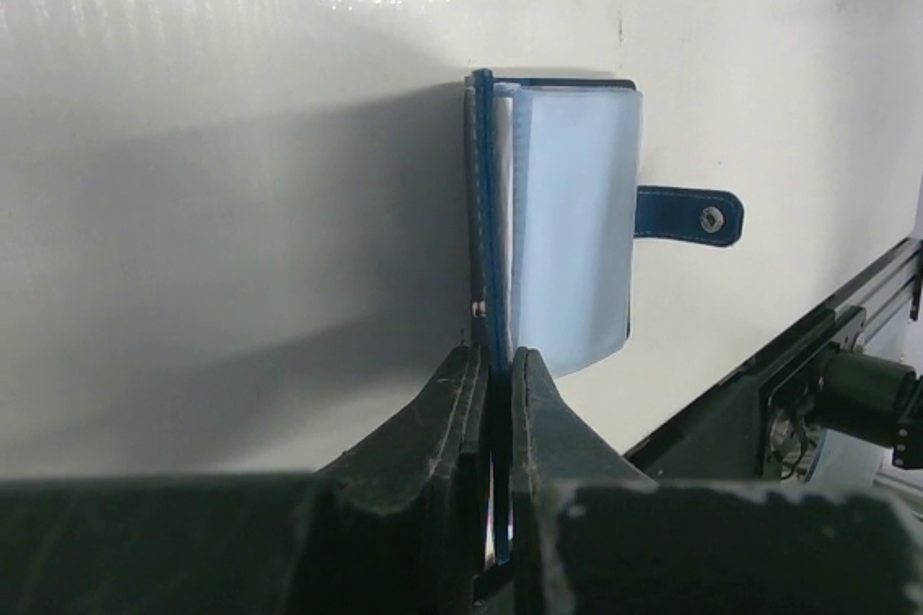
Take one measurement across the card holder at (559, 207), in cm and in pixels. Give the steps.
Actual span ≈ 9.8 cm
Edges: (603, 80), (603, 357)
Span in pixels = 357 - 80 = 277 px
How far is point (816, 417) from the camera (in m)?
0.47
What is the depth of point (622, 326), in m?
0.24
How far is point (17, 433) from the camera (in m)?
0.12
